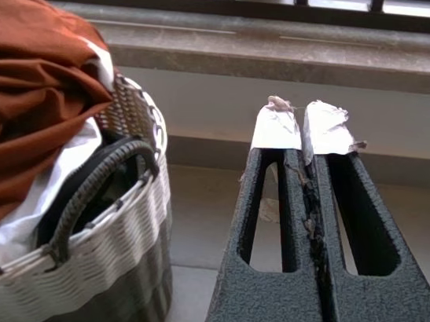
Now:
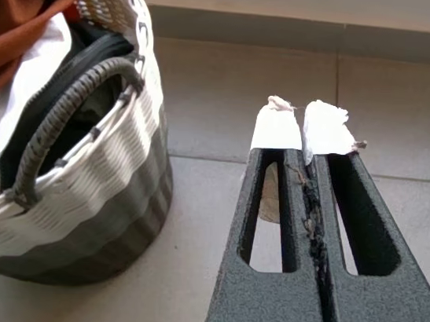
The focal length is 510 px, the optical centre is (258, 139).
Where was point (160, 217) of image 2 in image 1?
[160, 316]
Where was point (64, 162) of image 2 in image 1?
[92, 225]
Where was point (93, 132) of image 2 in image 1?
[117, 203]
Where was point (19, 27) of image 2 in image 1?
[64, 122]
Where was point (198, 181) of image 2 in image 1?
[195, 287]
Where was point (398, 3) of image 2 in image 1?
[371, 130]
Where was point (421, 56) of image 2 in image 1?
[395, 177]
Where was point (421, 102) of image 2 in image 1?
[398, 217]
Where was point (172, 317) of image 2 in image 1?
out of view
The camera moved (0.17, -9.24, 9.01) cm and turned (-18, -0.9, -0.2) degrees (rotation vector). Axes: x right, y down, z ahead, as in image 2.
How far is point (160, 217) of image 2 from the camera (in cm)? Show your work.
In image 1: (160, 316)
Lens distortion: small
Corrected for the turn = (160, 316) rotated by (18, 0.9, 0.2) degrees = (173, 149)
Shift in y = 149 − 217 = -68 px
Pixels from centre = 149 − 139 = 10 px
Depth = (focal length × move down − pixels from centre × move ahead) / shift = (510 × (-9.24) − 10 × 9.01) / (-68) = (-4712.4 − 90.1) / (-68) = -4802.5 / (-68) = 70.6 cm
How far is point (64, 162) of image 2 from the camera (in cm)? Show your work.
In image 1: (92, 225)
Lens distortion: small
Corrected for the turn = (92, 225) rotated by (18, 0.9, 0.2) degrees = (101, 63)
Shift in y = 63 − 162 = -99 px
Pixels from centre = 63 − 139 = -76 px
Depth = (focal length × move down − pixels from centre × move ahead) / shift = (510 × (-9.24) − (-76) × 9.01) / (-99) = (-4712.4 − (-684.76)) / (-99) = -4027.64 / (-99) = 40.7 cm
